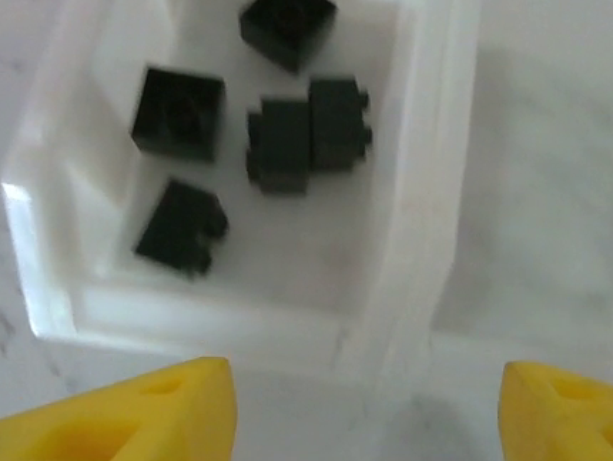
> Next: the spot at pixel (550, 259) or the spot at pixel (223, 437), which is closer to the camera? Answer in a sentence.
The spot at pixel (223, 437) is closer.
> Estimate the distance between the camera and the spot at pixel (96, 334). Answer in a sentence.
It's roughly 0.202 m from the lens.
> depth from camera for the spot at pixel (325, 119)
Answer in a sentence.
That's 0.222 m.
